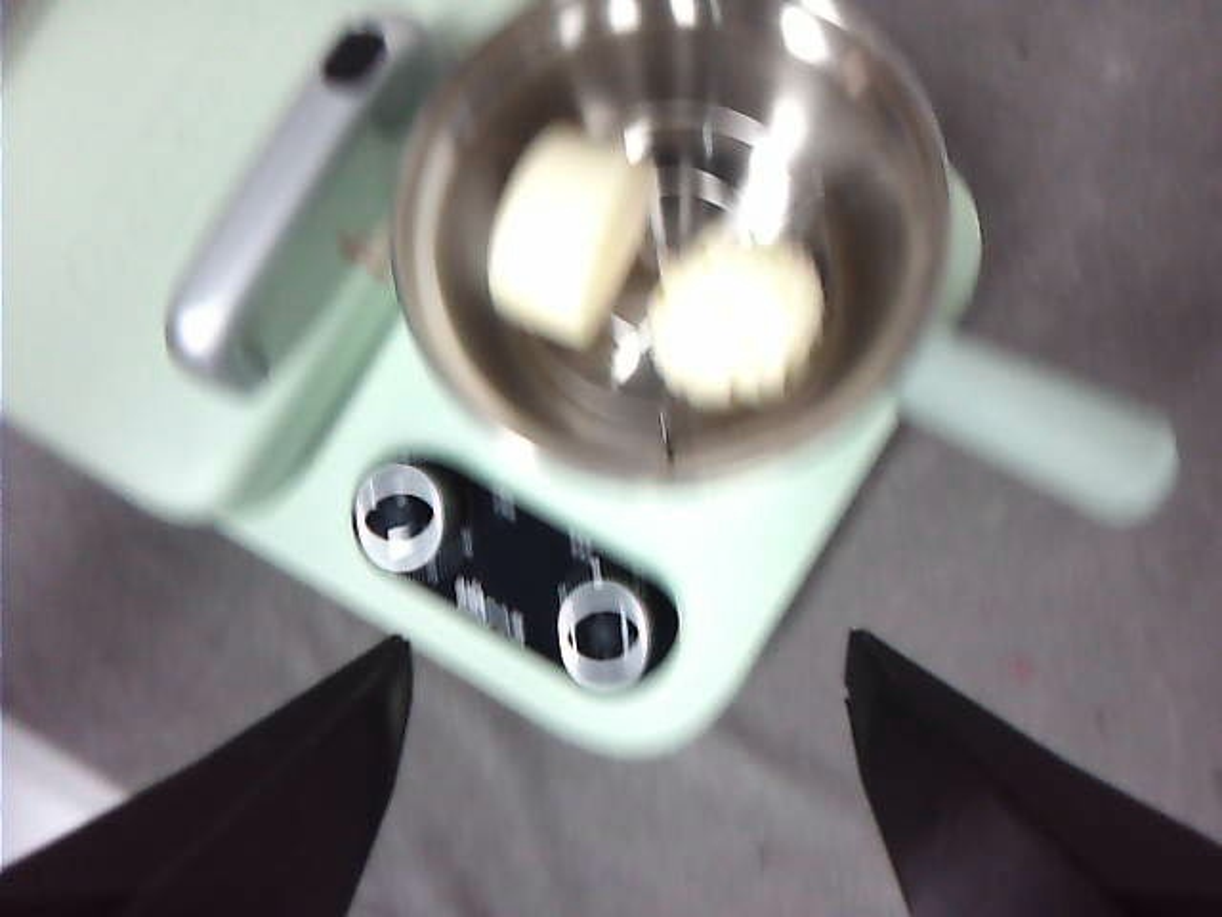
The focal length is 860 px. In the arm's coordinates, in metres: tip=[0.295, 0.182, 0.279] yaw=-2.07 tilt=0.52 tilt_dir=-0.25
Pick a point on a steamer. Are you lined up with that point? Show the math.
Steamer: at (673, 409)
Going straight down, the gripper lands at: (698, 605)
Error right in the image ≈ -0.005 m
Error up in the image ≈ 0.061 m
Image right, in the arm's axes = (cos(yaw), sin(yaw)) = (cos(-2.07), sin(-2.07)) = (-0.479, -0.878)
Image up, in the arm's axes = (-sin(yaw), cos(yaw)) = (0.878, -0.479)
Move = error right × image right + error up × image up = -0.005 × (-0.479, -0.878) + 0.061 × (0.878, -0.479) = (0.056, -0.025) m
New position = tip + move = (0.295, 0.182) + (0.056, -0.025) = (0.351, 0.157) m
Length of the move = √(0.056² + (-0.025)²) = 0.061 m
Lined up (within 0.02 m)? 0.061 ≥ 0.02, so no
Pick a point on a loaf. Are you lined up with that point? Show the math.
Loaf: at (568, 234)
Going straight down, the gripper lands at: (698, 605)
Error right in the image ≈ -0.036 m
Error up in the image ≈ 0.112 m
Image right, in the arm's axes = (cos(yaw), sin(yaw)) = (cos(-2.07), sin(-2.07)) = (-0.479, -0.878)
Image up, in the arm's axes = (-sin(yaw), cos(yaw)) = (0.878, -0.479)
Move = error right × image right + error up × image up = -0.036 × (-0.479, -0.878) + 0.112 × (0.878, -0.479) = (0.116, -0.022) m
New position = tip + move = (0.295, 0.182) + (0.116, -0.022) = (0.411, 0.160) m
Length of the move = √(0.116² + (-0.022)²) = 0.118 m
Lined up (within 0.02 m)? 0.118 ≥ 0.02, so no
